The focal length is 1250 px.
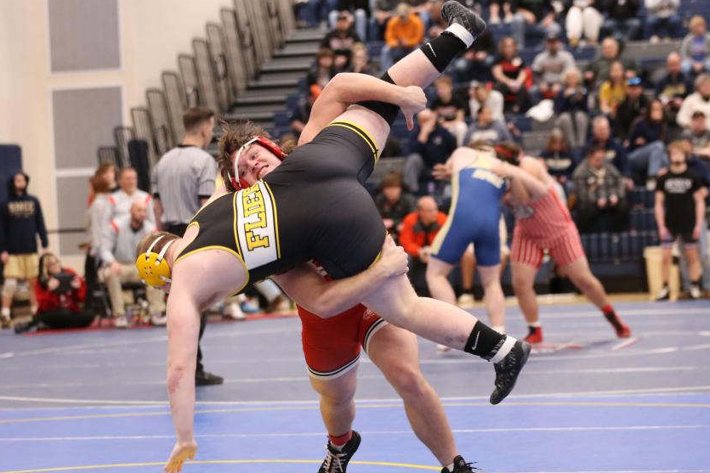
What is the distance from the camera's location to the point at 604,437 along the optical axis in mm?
5650

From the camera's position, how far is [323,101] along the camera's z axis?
461 centimetres

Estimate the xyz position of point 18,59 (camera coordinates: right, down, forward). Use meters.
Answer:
(-5.16, -2.72, 19.03)

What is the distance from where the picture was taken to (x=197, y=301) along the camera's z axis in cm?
408

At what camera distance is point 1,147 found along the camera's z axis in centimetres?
1819

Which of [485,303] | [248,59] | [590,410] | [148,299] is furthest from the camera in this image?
[248,59]

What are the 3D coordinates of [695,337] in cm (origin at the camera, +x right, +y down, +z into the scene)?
(270, 80, 991)

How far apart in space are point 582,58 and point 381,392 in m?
12.0

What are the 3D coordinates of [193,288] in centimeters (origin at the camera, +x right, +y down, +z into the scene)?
(-53, 17, 406)

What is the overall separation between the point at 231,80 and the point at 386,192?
24.9 feet

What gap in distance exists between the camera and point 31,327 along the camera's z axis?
45.3ft

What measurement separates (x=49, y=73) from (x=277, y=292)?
6.88 metres

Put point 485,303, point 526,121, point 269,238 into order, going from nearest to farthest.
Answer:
point 269,238, point 485,303, point 526,121

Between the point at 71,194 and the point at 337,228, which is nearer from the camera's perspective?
the point at 337,228

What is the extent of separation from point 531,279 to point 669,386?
247 centimetres

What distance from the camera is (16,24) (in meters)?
19.0

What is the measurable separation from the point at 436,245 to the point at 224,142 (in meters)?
5.02

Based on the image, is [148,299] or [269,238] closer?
[269,238]

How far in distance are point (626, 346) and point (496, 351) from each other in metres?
5.50

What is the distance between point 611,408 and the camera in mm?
6560

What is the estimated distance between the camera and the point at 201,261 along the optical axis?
13.4 ft

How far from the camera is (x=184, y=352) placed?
398cm

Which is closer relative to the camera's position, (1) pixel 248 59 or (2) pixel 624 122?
(2) pixel 624 122
